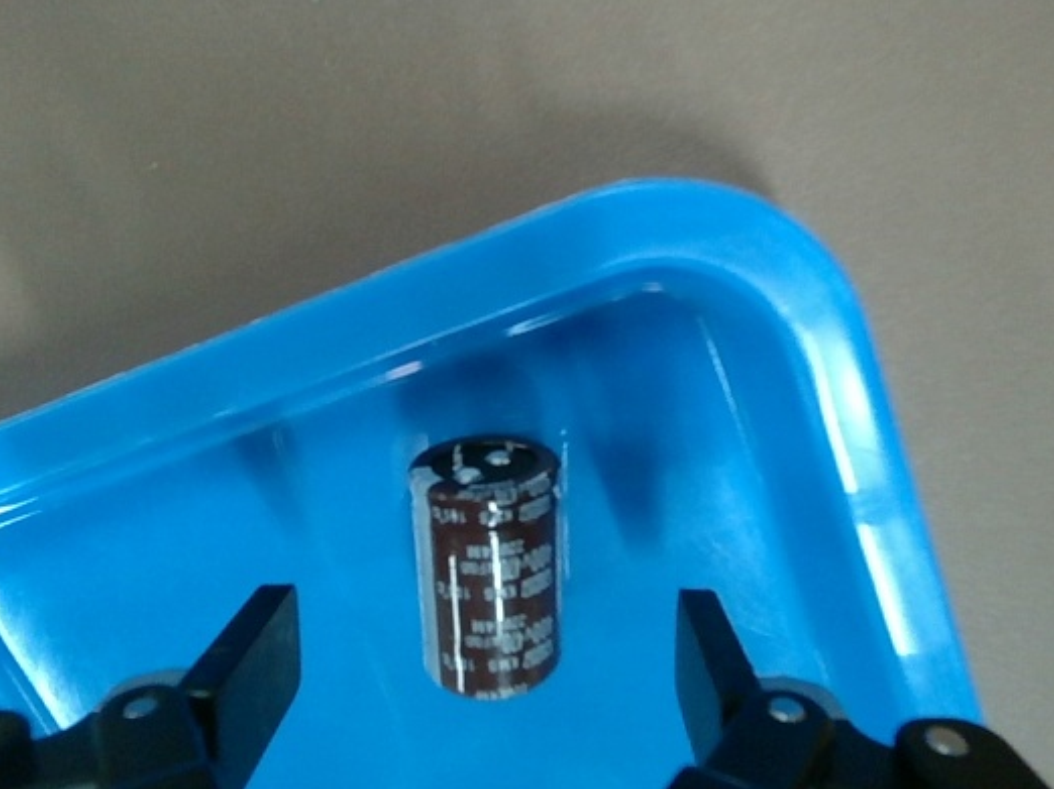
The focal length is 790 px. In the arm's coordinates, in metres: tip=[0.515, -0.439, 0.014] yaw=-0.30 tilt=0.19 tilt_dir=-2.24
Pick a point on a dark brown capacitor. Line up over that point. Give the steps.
Dark brown capacitor: pixel (487, 568)
Where the gripper would land: (486, 643)
Error right in the image ≈ 0.002 m
Error up in the image ≈ 0.024 m
Image right, in the arm's axes = (cos(yaw), sin(yaw)) = (cos(-0.30), sin(-0.30)) = (0.955, -0.296)
Image up, in the arm's axes = (-sin(yaw), cos(yaw)) = (0.296, 0.955)
Move = error right * image right + error up * image up = 0.002 * (0.955, -0.296) + 0.024 * (0.296, 0.955) = (0.009, 0.022) m
New position = tip + move = (0.515, -0.439) + (0.009, 0.022) = (0.524, -0.417) m
Distance to move = sqrt(0.009^2 + 0.022^2) = 0.024 m
Lined up to begin with (within 0.02 m)? 0.024 >= 0.02, so no
